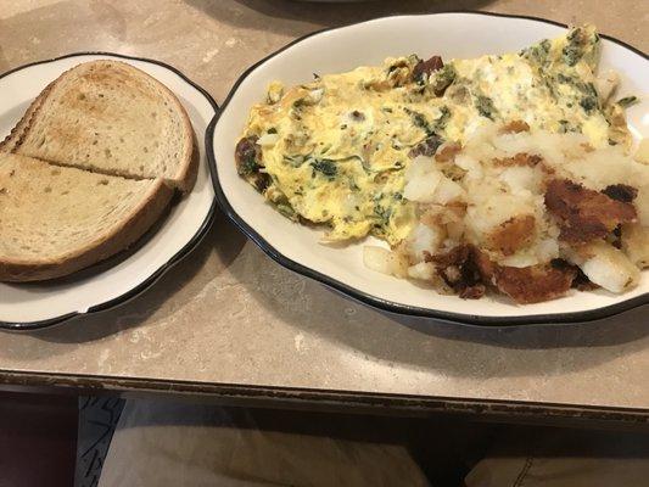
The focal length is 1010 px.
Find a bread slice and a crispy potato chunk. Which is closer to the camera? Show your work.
Bread slice: at (110, 126), depth ≈ 65.0 cm
Crispy potato chunk: at (512, 235), depth ≈ 52.9 cm
Comparison: 52.9 < 65.0
Closer to the camera: crispy potato chunk
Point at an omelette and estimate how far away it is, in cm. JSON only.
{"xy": [407, 121], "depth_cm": 58.9}
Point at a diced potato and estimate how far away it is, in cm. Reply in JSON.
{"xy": [609, 268], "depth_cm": 51.6}
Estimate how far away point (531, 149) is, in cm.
56.1
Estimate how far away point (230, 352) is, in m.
0.56
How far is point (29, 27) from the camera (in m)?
0.78
